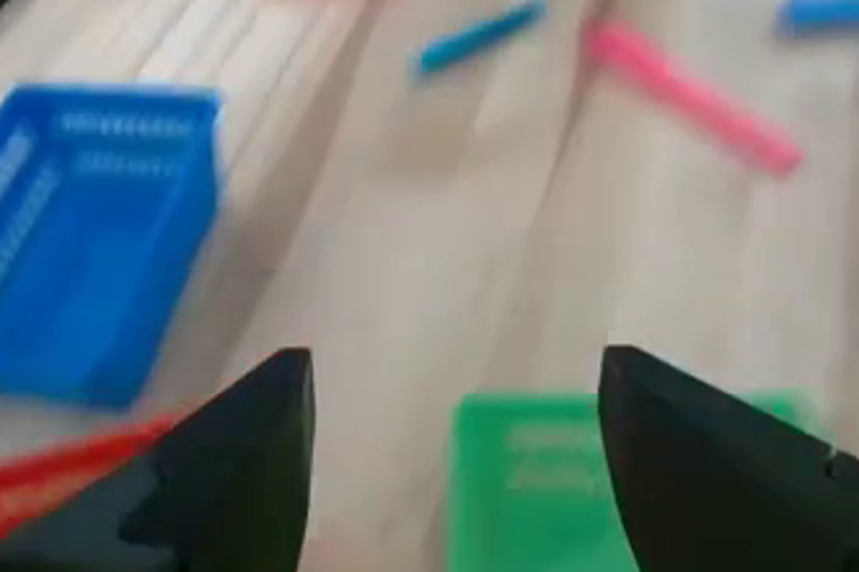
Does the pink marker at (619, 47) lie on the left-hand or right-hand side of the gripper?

right

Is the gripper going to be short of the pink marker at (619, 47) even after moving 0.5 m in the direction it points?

No.

